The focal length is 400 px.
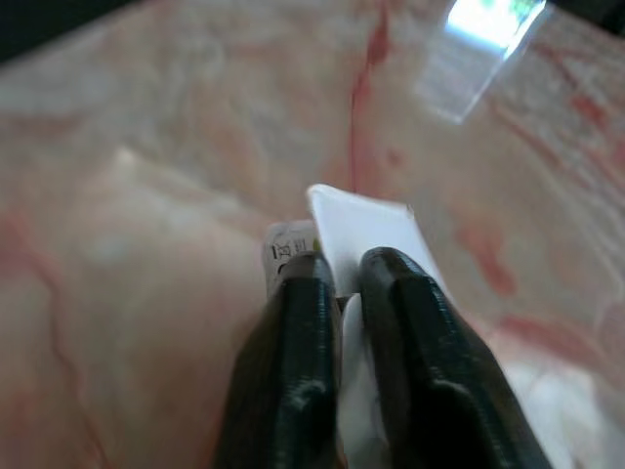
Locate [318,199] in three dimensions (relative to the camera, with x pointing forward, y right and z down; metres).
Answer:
(0.133, 0.001, -0.011)

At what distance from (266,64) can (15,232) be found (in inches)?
6.42

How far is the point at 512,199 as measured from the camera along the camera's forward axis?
233 mm

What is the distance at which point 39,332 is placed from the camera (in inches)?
4.33

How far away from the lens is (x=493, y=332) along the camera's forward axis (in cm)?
16.4

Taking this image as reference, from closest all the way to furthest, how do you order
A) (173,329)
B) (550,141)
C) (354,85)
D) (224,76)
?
(173,329)
(224,76)
(354,85)
(550,141)

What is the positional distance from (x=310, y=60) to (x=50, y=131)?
0.161 meters

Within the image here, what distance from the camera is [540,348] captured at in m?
0.168

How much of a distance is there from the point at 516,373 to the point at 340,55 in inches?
8.86

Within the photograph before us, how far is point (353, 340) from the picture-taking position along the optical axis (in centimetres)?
8.5

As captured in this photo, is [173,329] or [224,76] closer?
[173,329]

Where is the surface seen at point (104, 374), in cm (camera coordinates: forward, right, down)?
(10.9, -5.9, 4.0)

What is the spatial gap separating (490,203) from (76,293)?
0.205m

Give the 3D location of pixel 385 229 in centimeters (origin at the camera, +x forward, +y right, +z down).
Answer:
(15.1, 2.7, -0.1)

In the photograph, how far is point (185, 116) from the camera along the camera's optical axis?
184mm

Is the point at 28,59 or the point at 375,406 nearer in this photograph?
the point at 375,406

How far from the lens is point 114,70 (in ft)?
0.620

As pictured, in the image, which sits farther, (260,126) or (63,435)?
(260,126)

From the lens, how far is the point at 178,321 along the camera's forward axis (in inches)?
4.89

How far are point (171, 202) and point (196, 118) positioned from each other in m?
0.055

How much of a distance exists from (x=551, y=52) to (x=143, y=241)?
51.2 centimetres

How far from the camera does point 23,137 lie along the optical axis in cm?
14.9

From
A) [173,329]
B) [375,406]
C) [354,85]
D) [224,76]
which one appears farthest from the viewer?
[354,85]
